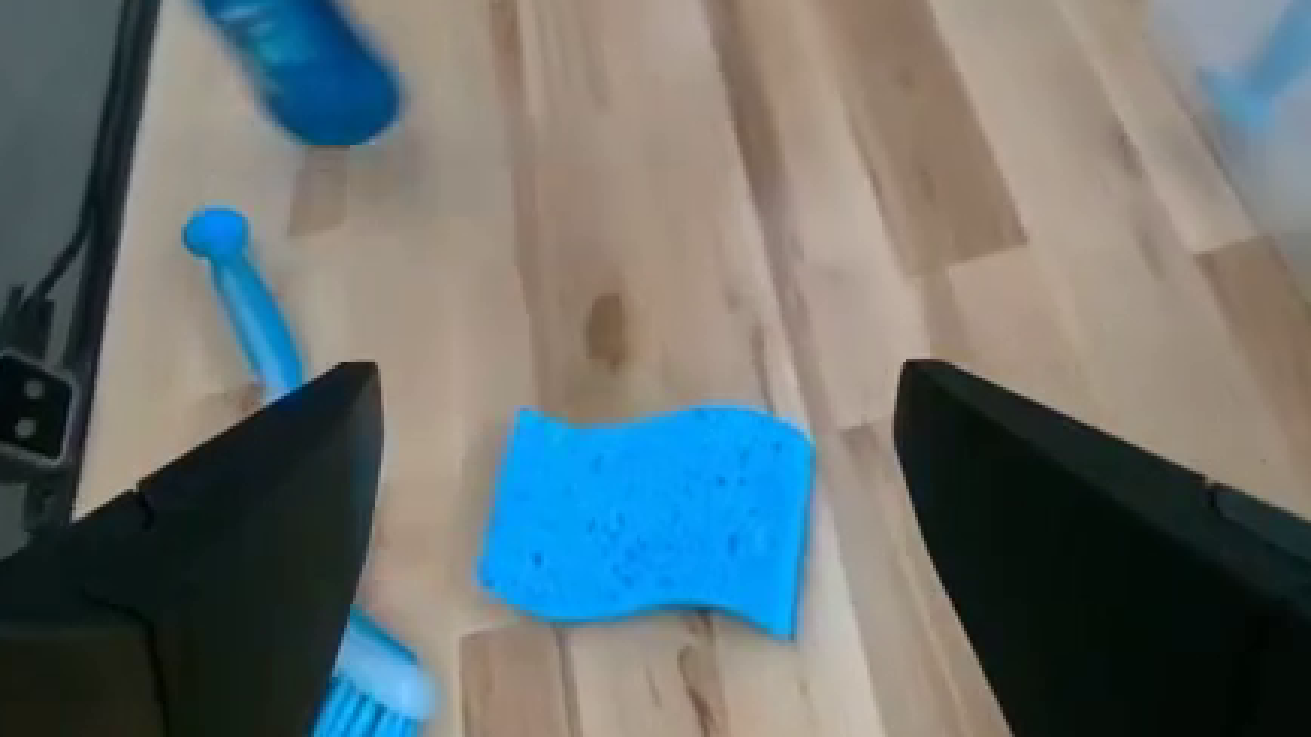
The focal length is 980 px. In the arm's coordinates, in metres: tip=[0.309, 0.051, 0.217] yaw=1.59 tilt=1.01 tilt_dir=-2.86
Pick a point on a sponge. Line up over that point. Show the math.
Sponge: at (650, 511)
Going straight down, the gripper lands at: (904, 701)
Error right in the picture ≈ -0.067 m
Error up in the picture ≈ 0.058 m
Picture right, in the arm's axes = (cos(yaw), sin(yaw)) = (cos(1.59), sin(1.59)) = (-0.019, 1.000)
Picture up, in the arm's axes = (-sin(yaw), cos(yaw)) = (-1.000, -0.019)
Move = error right * picture right + error up * picture up = -0.067 * (-0.019, 1.000) + 0.058 * (-1.000, -0.019) = (-0.057, -0.068) m
Target = tip + move = (0.309, 0.051) + (-0.057, -0.068) = (0.252, -0.017) m
Distance to move = sqrt((-0.057)^2 + (-0.068)^2) = 0.089 m
Lined up already (within 0.02 m)? 0.089 >= 0.02, so no
